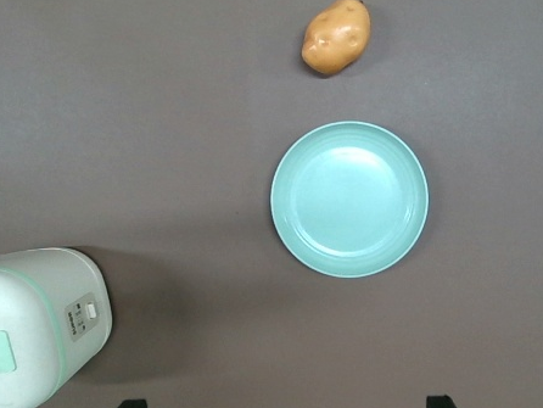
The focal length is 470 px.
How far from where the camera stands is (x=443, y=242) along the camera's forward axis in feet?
1.969

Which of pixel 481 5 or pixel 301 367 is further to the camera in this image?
pixel 301 367

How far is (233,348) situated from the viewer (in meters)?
0.655

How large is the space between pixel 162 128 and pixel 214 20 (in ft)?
0.498

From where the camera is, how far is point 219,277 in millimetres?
646

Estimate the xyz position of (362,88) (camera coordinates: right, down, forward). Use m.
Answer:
(0.115, -0.146, 0.594)

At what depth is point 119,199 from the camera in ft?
2.141

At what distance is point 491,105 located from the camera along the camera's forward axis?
1.883 feet

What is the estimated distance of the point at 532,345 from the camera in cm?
59.8

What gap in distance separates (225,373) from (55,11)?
52.6 centimetres

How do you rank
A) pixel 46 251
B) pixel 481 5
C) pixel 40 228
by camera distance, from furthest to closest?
1. pixel 40 228
2. pixel 46 251
3. pixel 481 5

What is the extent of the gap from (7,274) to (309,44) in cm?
41.2

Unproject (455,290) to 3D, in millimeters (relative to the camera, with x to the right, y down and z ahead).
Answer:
(248, 116, 604)

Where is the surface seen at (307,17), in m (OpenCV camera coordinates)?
(0.046, -0.231, 0.594)

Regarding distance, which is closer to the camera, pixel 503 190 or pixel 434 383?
pixel 503 190

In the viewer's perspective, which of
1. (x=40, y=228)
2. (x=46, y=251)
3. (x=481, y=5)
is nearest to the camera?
(x=481, y=5)

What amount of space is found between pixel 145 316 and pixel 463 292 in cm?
43.9

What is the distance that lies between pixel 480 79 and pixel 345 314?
352 millimetres

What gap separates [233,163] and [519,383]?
0.496 m

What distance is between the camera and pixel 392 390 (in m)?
0.631

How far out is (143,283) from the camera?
0.662m

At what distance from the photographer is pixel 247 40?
60.7 cm

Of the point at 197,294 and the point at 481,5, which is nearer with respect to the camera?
the point at 481,5
